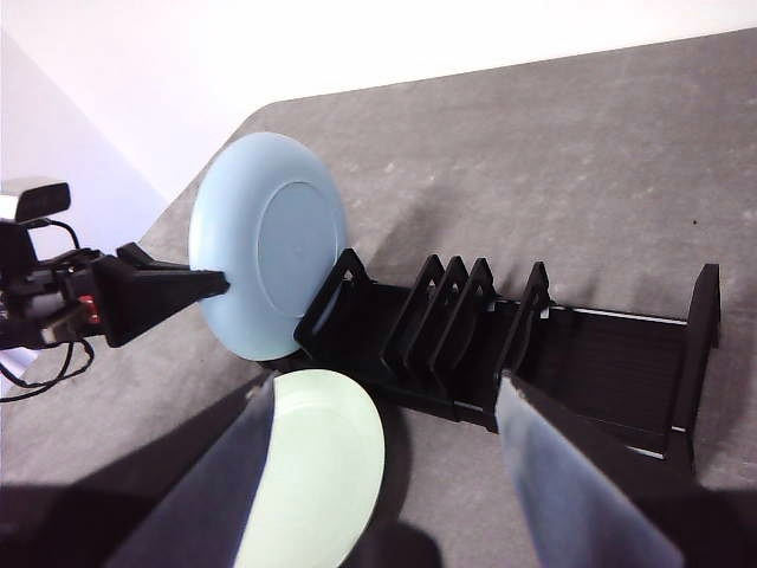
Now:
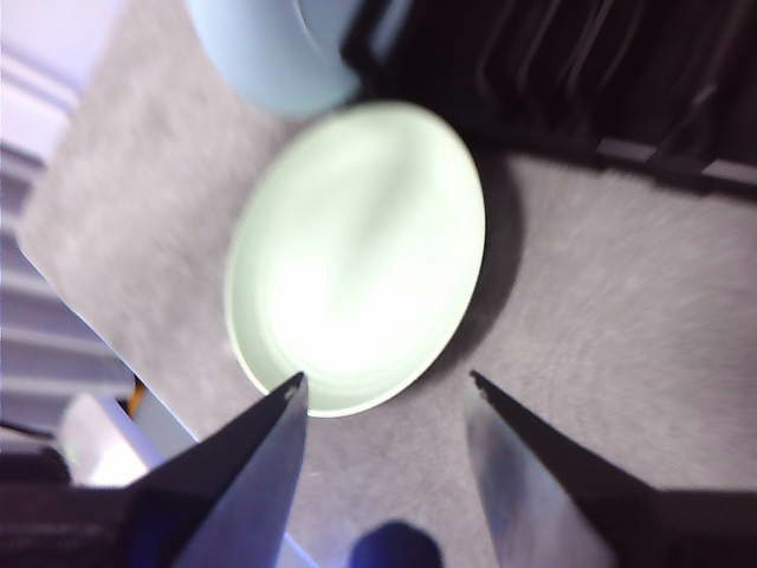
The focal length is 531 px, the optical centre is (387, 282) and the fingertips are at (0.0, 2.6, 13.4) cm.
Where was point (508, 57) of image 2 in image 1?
[398, 349]
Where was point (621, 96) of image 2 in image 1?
[466, 374]
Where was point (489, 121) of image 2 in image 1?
[387, 385]
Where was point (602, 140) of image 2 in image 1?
[455, 401]
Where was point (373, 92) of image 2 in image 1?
[308, 363]
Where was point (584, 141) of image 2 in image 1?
[445, 400]
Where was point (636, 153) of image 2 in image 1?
[475, 407]
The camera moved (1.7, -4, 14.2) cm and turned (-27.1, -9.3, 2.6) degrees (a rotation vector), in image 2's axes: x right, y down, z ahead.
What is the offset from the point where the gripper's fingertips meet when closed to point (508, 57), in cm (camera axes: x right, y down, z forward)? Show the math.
In image 1: (398, 349)
Lens distortion: small
Corrected for the turn = (398, 349) rotated by (27.1, 9.3, -2.6) degrees = (487, 85)
Shift in y = 85 − 57 = 28 px
Pixels from centre = 85 − 282 = -197 px
Depth = (focal length × move down − pixels from centre × move ahead) ÷ shift = (531 × (-4) − (-197) × 14.2) ÷ 28 = (-2124 − (-2797.4)) ÷ 28 = 673.4 ÷ 28 = 24.1 cm
Right of the camera = (x − centre x) × depth ÷ focal length = (508 − 387) × 24.1 ÷ 531 = 5.5 cm
Down from the camera = (y − centre y) × depth ÷ focal length = (57 − 282) × 24.1 ÷ 531 = -10.2 cm
Offset = (right, down, depth) − fingertips = (5.5, -10.2, 24.1) − (0.0, 2.6, 13.4) = (5.5, -12.8, 10.7) cm
Between the fingers? no
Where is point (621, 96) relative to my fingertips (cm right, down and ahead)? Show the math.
In image 1: (466, 374)
Lens distortion: small
Corrected for the turn = (466, 374) rotated by (27.1, 9.3, -2.6) degrees = (561, 109)
Shift in x = 561 − 621 = -60 px
Pixels from centre = 561 − 387 = 174 px
Depth = (focal length × move right − pixels from centre × move ahead) ÷ shift = (531 × 1.7 − 174 × 14.2) ÷ (-60) = (902.7 − 2470.8) ÷ (-60) = -1568.1 ÷ (-60) = 26.1 cm
Right of the camera ≈ 11.4 cm
Down from the camera ≈ -9.1 cm
Offset = (right, down, depth) − fingertips = (11.4, -9.1, 26.1) − (0.0, 2.6, 13.4) = (11.4, -11.7, 12.7) cm
Between the fingers? no
